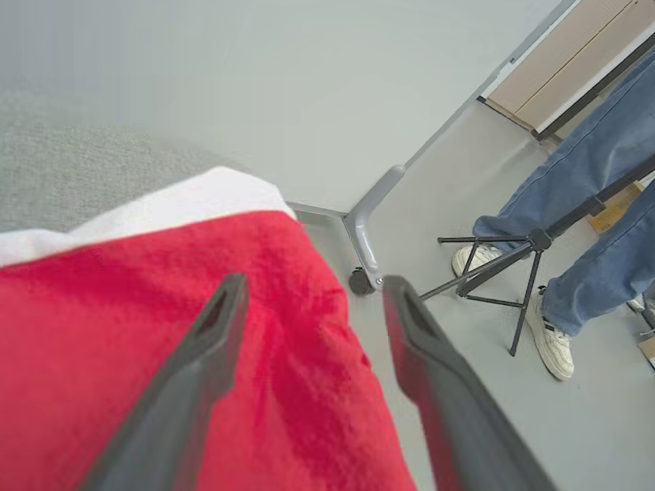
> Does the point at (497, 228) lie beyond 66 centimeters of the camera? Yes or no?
yes
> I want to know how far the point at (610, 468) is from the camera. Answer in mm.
1081 millimeters
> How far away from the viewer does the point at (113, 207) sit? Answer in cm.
19.6 centimeters
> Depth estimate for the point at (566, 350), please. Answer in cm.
124.8 centimeters
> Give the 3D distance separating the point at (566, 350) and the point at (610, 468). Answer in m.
0.336 meters
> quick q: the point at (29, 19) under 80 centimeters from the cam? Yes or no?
yes
